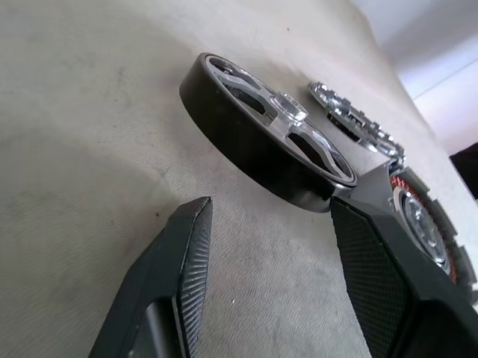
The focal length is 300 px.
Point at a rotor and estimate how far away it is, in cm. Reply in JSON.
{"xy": [265, 141], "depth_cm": 9.5}
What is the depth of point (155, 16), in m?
0.156
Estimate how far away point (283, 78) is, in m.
0.224
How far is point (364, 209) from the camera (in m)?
0.086
